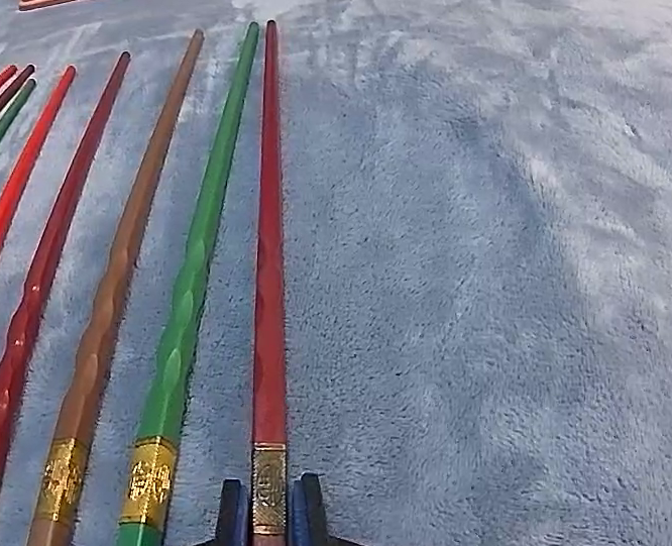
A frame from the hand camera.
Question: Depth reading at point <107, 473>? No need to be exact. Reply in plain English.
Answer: Point <107, 473> sits 12 cm from the camera.

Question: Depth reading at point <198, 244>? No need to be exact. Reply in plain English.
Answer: Point <198, 244> sits 17 cm from the camera.

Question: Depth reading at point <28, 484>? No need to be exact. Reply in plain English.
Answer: Point <28, 484> sits 12 cm from the camera.

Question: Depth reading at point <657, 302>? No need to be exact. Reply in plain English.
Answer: Point <657, 302> sits 15 cm from the camera.

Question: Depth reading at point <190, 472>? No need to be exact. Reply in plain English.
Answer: Point <190, 472> sits 12 cm from the camera.

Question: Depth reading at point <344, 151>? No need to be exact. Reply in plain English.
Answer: Point <344, 151> sits 19 cm from the camera.

